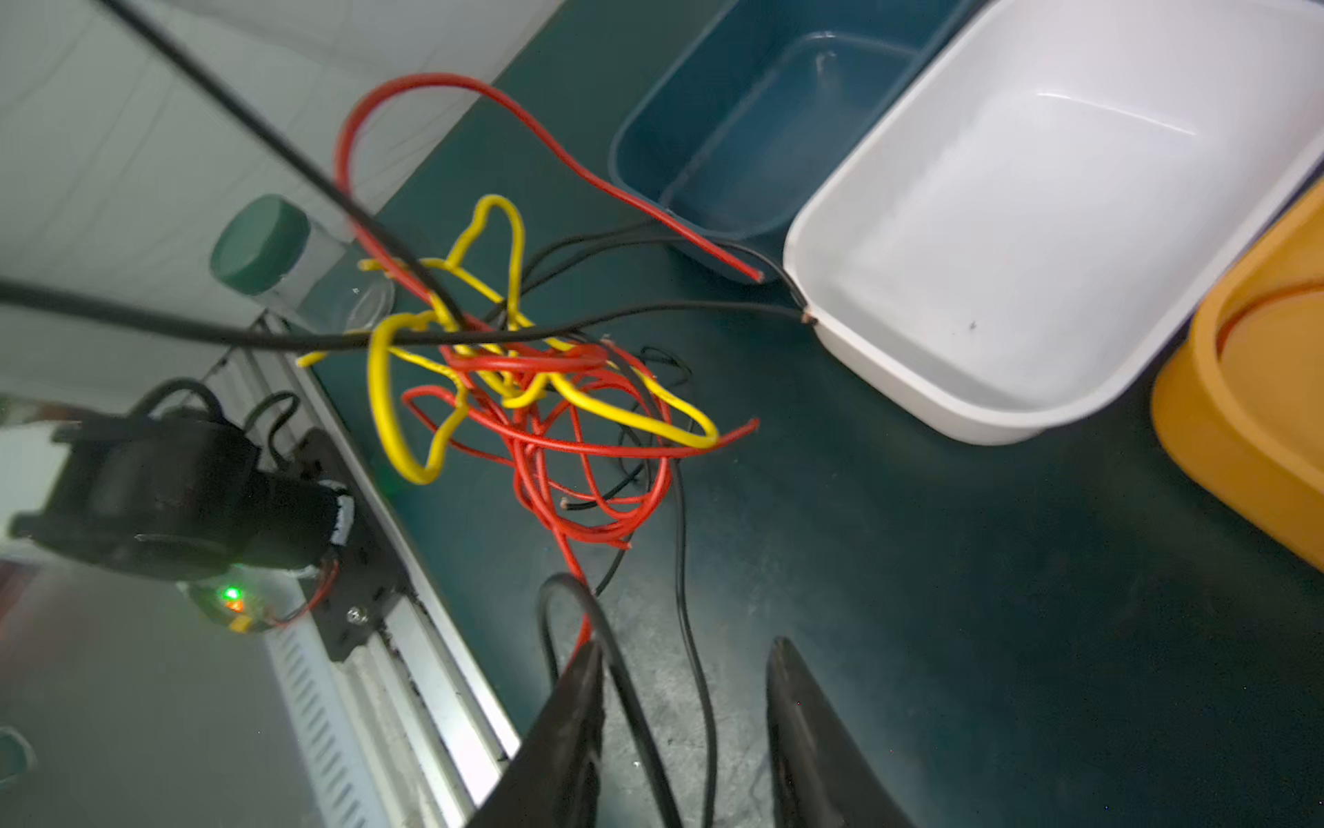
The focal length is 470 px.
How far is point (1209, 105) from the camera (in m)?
0.25
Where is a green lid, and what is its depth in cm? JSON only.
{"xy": [264, 237], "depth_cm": 37.0}
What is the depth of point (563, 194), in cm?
44.0
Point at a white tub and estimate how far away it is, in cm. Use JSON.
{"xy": [1036, 214], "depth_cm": 27.6}
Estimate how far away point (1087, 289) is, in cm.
25.1
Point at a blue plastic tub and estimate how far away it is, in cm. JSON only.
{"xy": [769, 99], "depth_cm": 38.4}
